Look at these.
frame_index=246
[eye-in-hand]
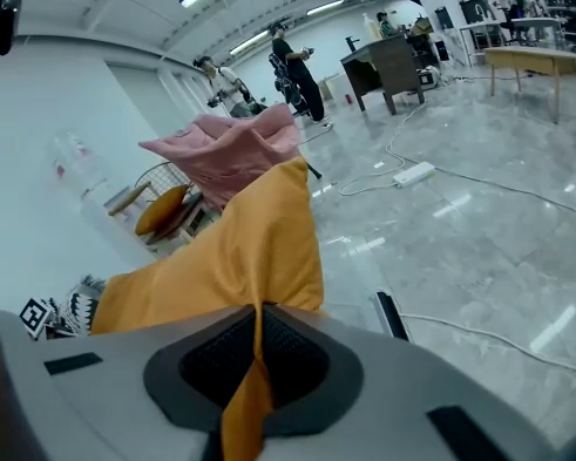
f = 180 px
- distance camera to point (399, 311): 462 mm
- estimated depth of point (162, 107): 2058 mm
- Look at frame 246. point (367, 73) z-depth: 1720 mm
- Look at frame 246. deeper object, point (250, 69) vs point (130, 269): point (250, 69)
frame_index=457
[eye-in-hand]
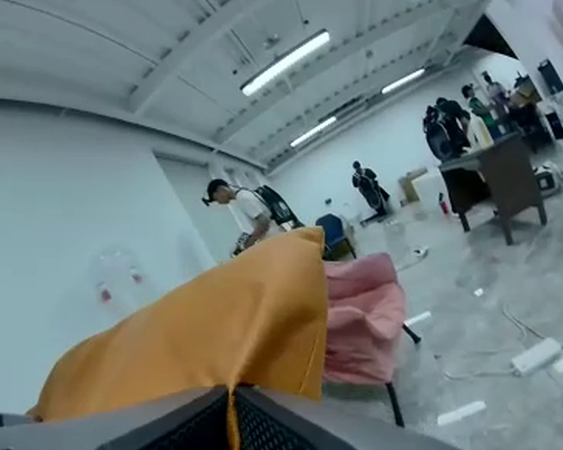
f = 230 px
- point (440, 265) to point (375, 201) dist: 3644 mm
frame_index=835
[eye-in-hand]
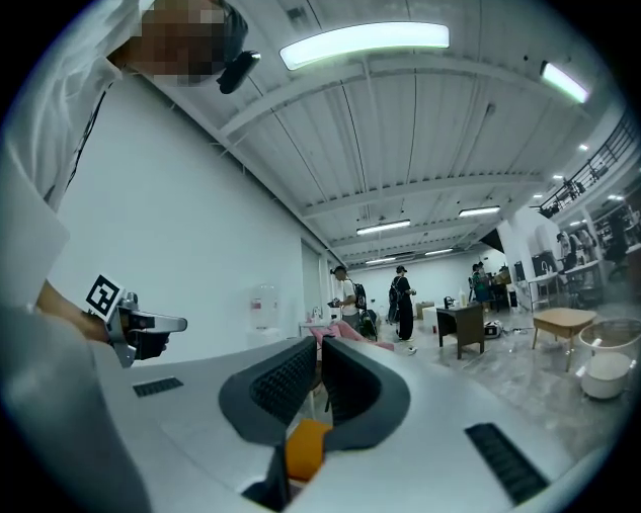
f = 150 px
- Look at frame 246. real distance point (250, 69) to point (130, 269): 5766 mm
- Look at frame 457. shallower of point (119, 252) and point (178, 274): point (119, 252)
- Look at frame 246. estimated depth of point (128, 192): 851 mm
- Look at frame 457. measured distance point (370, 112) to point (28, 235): 6191 mm
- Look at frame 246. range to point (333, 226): 855 mm
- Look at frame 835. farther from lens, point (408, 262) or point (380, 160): point (408, 262)
